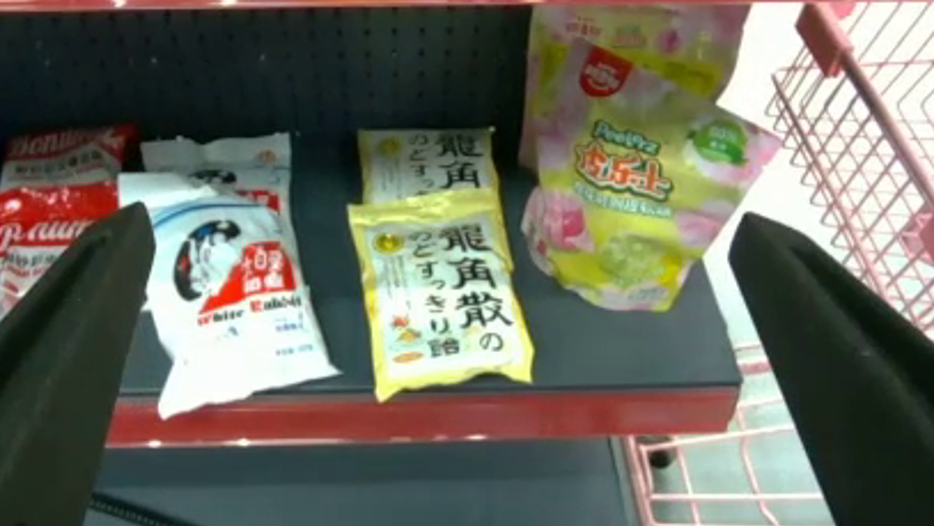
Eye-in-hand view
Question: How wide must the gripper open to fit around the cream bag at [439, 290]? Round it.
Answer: Around 12 cm, I'd say.

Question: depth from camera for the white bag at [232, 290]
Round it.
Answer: I'd estimate 58 cm.

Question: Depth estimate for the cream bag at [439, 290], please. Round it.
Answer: Roughly 62 cm.

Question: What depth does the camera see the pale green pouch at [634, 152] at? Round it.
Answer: Maybe 55 cm.

